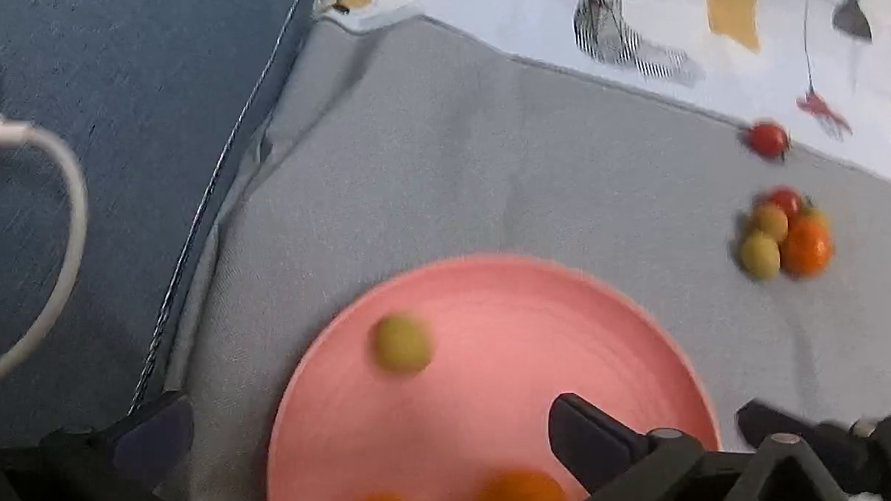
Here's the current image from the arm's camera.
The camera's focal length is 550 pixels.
Should the pink plate seen at (x=675, y=354) be slid right or left to be centred horizontally, assuming the camera doesn't move?
Options: right | left

left

Please say which way the blue cushion seen at (x=132, y=31) must be moved horizontally for it to be centred in this photo.
Options: left | right

right

To land on the blue cushion seen at (x=132, y=31), should the small green fruit seen at (x=402, y=343) move up or down on screen?
Options: up | down

up

To put the pink plate seen at (x=675, y=354) where the small green fruit seen at (x=402, y=343) is, should it go right or left in the photo?
Options: left | right

left

To reach the blue cushion seen at (x=132, y=31) in this image, which way should the pink plate seen at (x=675, y=354) go vertically?
Options: up | down

up

Can you tell me if the small green fruit seen at (x=402, y=343) is narrow enough for a gripper that opens to 40 millimetres?
Options: Yes | No

Yes

